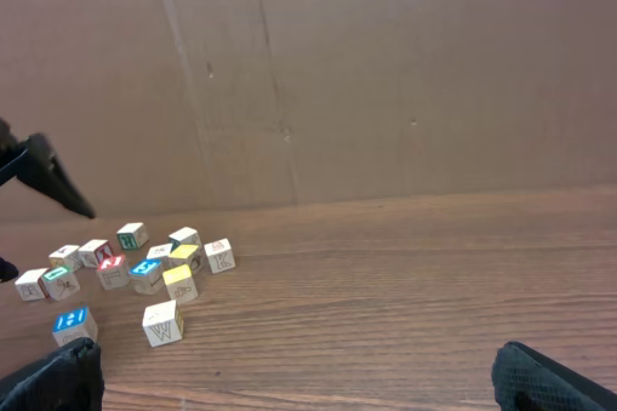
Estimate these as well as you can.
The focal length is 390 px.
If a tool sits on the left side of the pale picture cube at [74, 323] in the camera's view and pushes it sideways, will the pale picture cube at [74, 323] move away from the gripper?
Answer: no
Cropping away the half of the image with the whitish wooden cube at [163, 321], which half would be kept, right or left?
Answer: right
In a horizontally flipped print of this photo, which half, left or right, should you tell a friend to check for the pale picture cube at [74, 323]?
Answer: right
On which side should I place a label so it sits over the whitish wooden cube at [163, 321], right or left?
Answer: left
